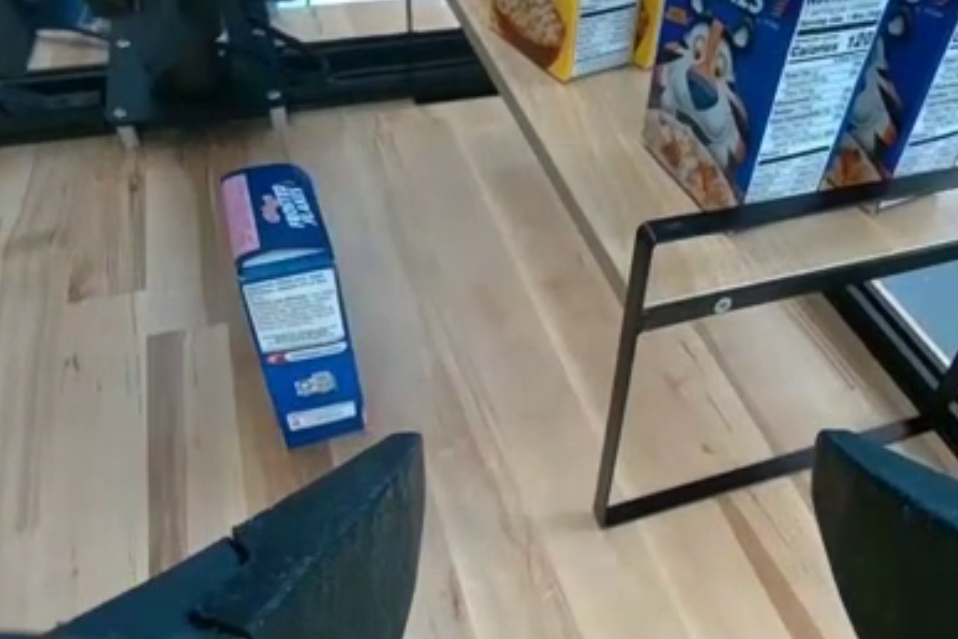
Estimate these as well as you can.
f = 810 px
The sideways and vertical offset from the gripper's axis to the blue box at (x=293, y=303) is 123 mm left and 56 mm down.
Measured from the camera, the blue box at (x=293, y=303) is 344 mm away.
